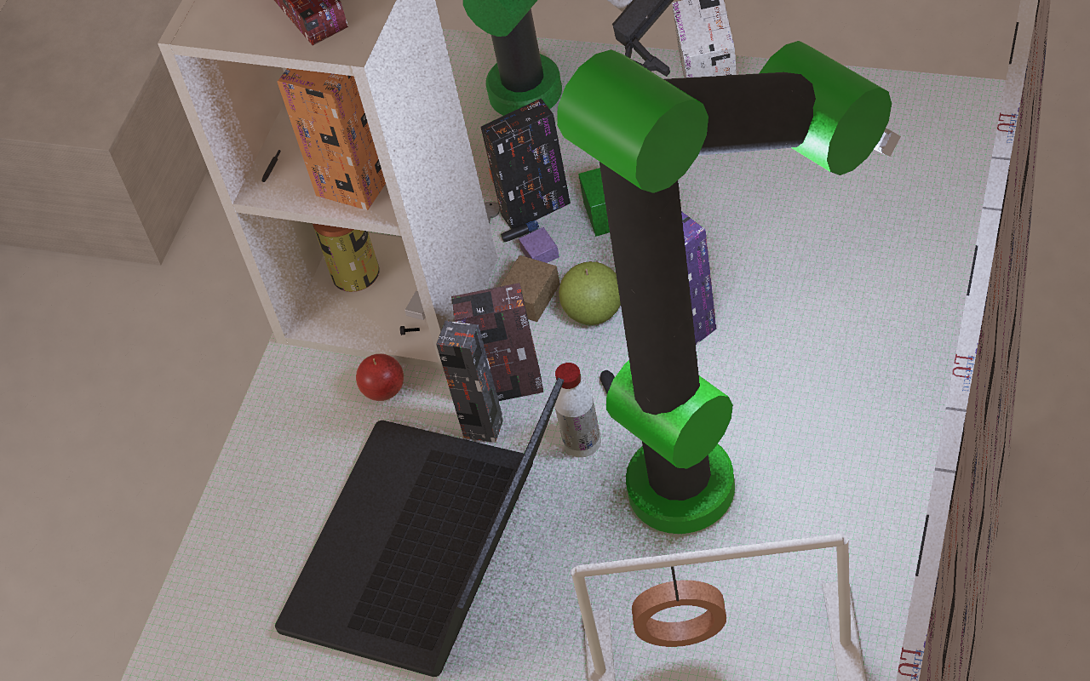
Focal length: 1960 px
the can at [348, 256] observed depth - 2.57 meters
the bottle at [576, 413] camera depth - 2.36 meters
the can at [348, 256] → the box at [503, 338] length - 0.29 meters
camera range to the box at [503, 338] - 2.41 meters
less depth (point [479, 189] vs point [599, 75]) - Point [599, 75]
